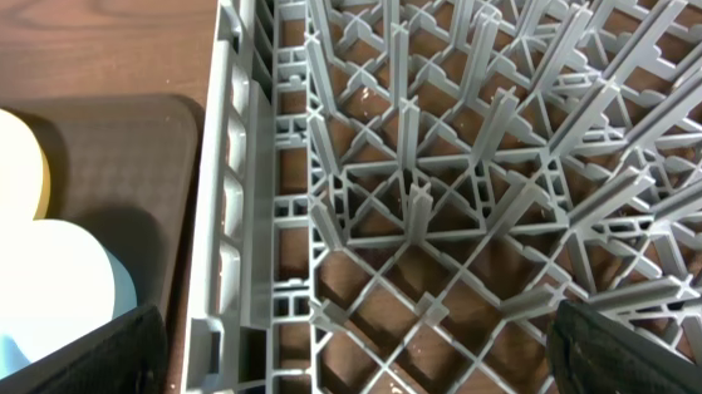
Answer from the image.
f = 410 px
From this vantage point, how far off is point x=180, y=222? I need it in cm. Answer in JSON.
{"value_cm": 30.8}
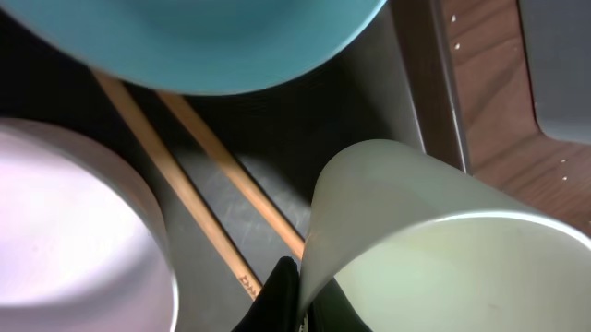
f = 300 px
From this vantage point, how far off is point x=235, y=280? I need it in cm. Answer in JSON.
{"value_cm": 15.9}
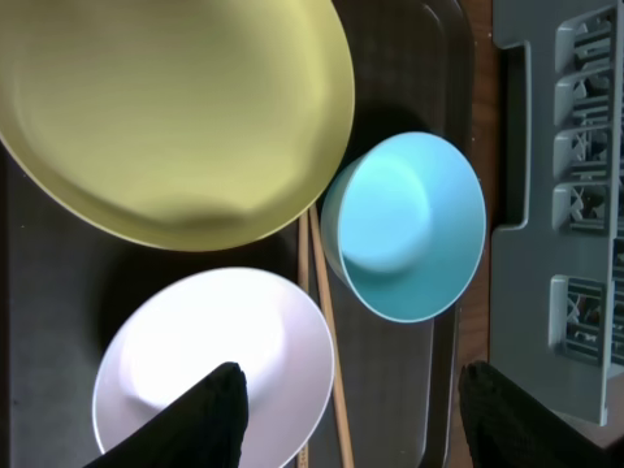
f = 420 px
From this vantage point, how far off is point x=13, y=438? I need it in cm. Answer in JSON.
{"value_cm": 22.1}
